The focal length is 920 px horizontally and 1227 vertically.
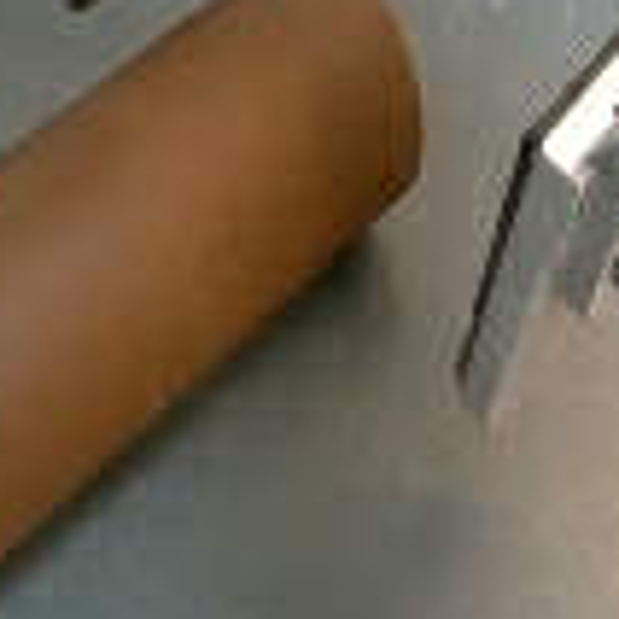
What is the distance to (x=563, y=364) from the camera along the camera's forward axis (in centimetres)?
16.5

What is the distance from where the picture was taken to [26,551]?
0.479 ft

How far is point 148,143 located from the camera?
0.14 meters

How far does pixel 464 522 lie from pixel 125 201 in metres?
0.07

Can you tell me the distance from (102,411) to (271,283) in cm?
3.1

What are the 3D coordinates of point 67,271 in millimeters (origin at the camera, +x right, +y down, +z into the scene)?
(-34, -4, 126)

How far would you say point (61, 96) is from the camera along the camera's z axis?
0.20 metres

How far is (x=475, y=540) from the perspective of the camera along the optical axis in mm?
149

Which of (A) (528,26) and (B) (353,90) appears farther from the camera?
(A) (528,26)

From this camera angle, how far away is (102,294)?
5.04 inches

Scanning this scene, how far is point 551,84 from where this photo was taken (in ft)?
0.65

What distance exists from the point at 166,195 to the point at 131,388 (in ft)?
0.07

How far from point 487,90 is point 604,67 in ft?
0.26

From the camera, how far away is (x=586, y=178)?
11.1cm

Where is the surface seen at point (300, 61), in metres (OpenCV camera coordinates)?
(-0.002, -0.029, 0.144)

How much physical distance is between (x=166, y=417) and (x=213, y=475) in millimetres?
12

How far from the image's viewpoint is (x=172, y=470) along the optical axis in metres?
0.15

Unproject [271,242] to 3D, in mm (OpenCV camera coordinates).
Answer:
(-6, -8, 142)

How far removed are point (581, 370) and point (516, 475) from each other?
21mm
